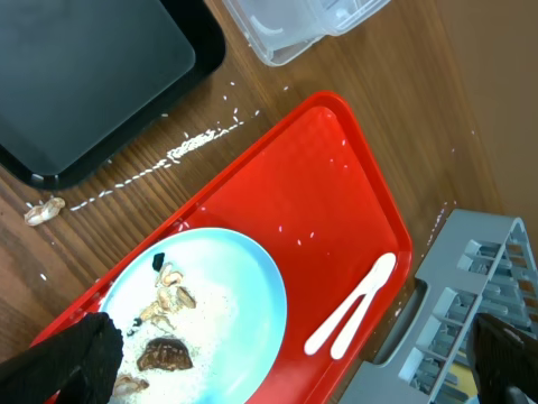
The red tray at pixel <299, 194> lies roughly 31.6 cm from the fingertips.
Relative to the jaws, the side-to-side position of the black tray at pixel <193, 17> is 8.3 cm left.
The remaining forward travel before the fingers are even with the black tray at pixel <193, 17> is 26.5 cm.
The lateral shift required before the jaws line up with the large light blue plate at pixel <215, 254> is 7.2 cm left.
Seen from the hand camera, aiming at the black tray at pixel <193, 17> calls for a shift up.
The forward offset of the large light blue plate from the gripper's fingertips along the gripper's pointing direction is 21.2 cm.
